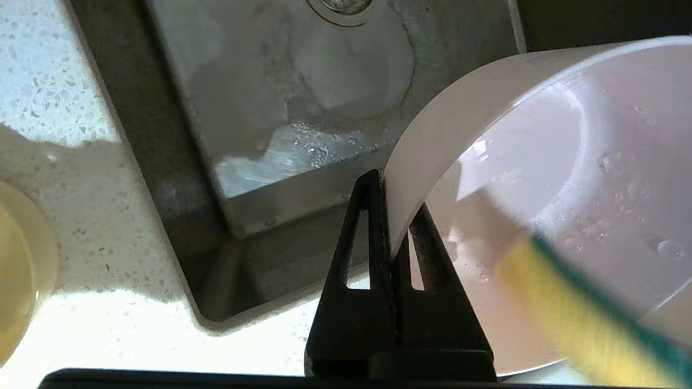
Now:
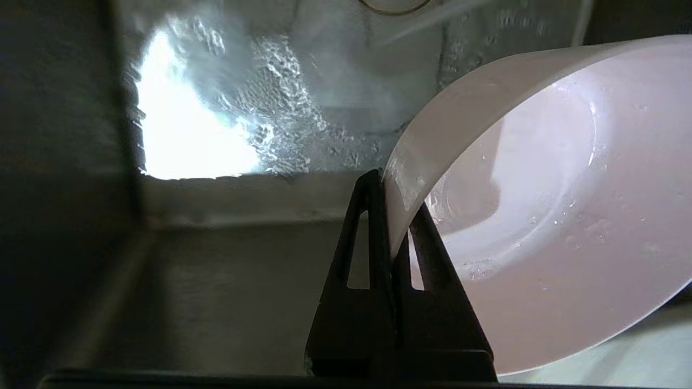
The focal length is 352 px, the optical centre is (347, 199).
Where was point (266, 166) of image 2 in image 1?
[301, 164]
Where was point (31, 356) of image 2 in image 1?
[192, 271]
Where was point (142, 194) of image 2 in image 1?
[221, 213]
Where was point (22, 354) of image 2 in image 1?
[187, 266]
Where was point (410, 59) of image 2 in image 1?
[378, 49]
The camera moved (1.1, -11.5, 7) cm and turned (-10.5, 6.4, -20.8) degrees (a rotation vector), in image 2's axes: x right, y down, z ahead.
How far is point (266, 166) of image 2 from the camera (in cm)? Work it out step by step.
In image 1: (301, 164)
Lens distortion: small
Corrected for the turn = (301, 164) rotated by (10.5, -6.4, 20.8) degrees = (287, 74)
Shift in y = 74 - 166 = -92 px
Pixels from centre = 74 - 199 = -125 px
Depth = (focal length * move down - pixels from centre * move ahead) / shift = (352 * (-11.5) - (-125) * 7) / (-92) = (-4048 - (-875)) / (-92) = -3173 / (-92) = 34.5 cm
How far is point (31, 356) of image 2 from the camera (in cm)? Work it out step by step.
In image 1: (192, 271)
Lens distortion: small
Corrected for the turn = (192, 271) rotated by (10.5, -6.4, 20.8) degrees = (139, 139)
Shift in y = 139 - 356 = -217 px
Pixels from centre = 139 - 199 = -60 px
Depth = (focal length * move down - pixels from centre * move ahead) / shift = (352 * (-11.5) - (-60) * 7) / (-217) = (-4048 - (-420)) / (-217) = -3628 / (-217) = 16.7 cm
